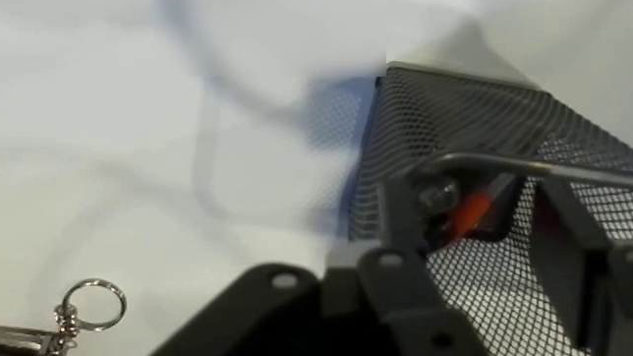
Checking: how far is the surface at (307, 193) from my camera right now?
=> approximately 29.7 cm
What's the as-the-crow-flies distance from the surface at (184, 75) to the surface at (76, 4)?
=> approximately 4.4 cm
How far from the camera would you say the surface at (184, 75) is?
=> approximately 27.0 cm
Estimate how far from the lens the surface at (326, 85) is.
=> approximately 27.5 cm
